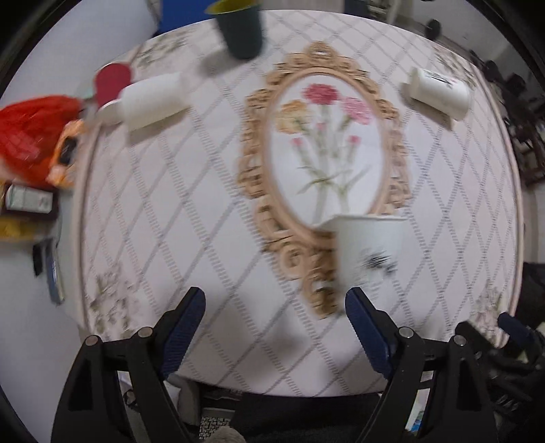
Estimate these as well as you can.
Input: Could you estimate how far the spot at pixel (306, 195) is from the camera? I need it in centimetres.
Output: 24.3cm
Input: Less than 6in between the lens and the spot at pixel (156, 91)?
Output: No
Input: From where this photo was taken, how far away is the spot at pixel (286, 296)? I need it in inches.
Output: 9.7in
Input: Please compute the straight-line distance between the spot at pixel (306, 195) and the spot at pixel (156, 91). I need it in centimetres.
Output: 25.6cm
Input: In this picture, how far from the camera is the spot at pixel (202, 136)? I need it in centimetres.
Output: 25.5cm
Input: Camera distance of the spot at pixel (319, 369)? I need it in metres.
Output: 0.245m
